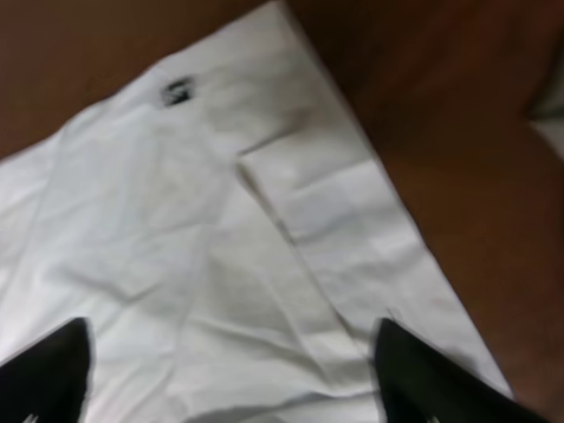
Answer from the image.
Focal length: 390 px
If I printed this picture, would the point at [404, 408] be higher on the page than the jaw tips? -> No.
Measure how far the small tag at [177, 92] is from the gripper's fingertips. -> That's about 198 millimeters.
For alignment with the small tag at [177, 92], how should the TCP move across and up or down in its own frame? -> Shift 36 millimeters left and 35 millimeters up.
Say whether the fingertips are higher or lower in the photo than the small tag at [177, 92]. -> In the photo, the fingertips appear lower than the small tag at [177, 92].
